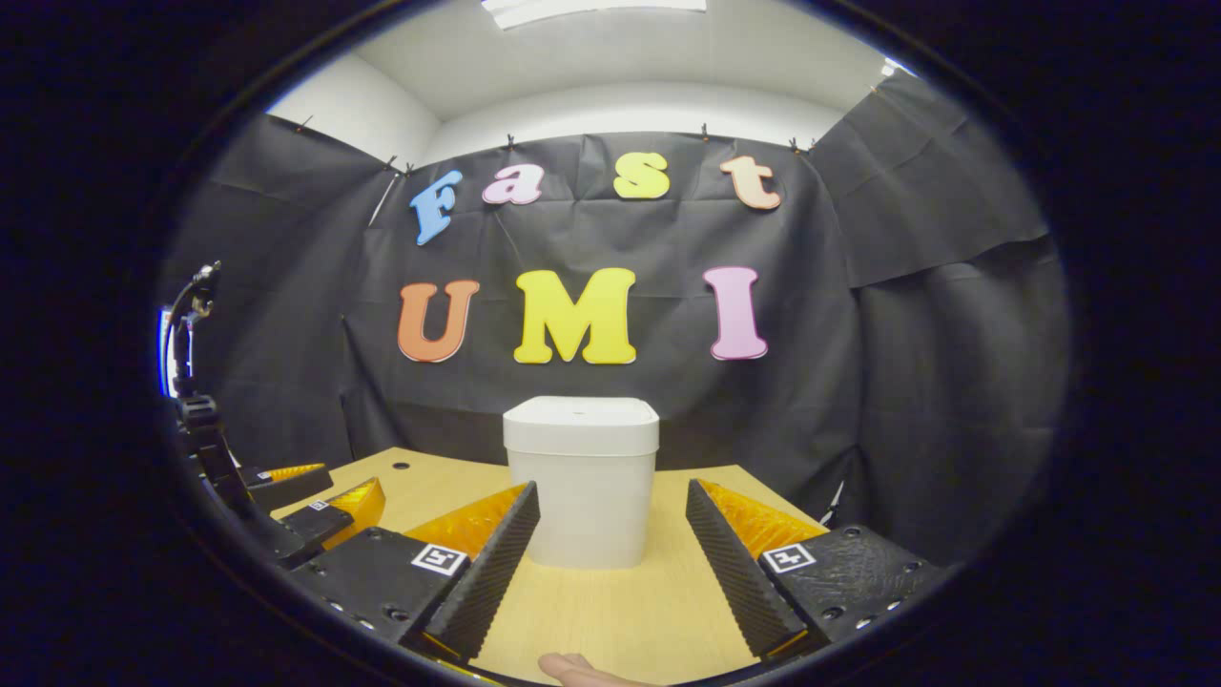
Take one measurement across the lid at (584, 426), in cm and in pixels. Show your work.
Physical span ≈ 18.6 cm
Opposite edges: (503, 424), (657, 428)
Span in the image = √((657 - 503)² + (428 - 424)²) = 154 px
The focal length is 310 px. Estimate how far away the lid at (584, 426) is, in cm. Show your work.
Depth = focal length × physical span / span in the image = 310 × 18.6 / 154 = 37.4 cm
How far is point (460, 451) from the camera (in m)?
0.840
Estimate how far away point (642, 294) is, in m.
0.857
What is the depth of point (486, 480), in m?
0.710
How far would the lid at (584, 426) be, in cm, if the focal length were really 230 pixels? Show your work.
Depth = focal length × physical span / span in the image = 230 × 18.6 / 154 = 27.8 cm
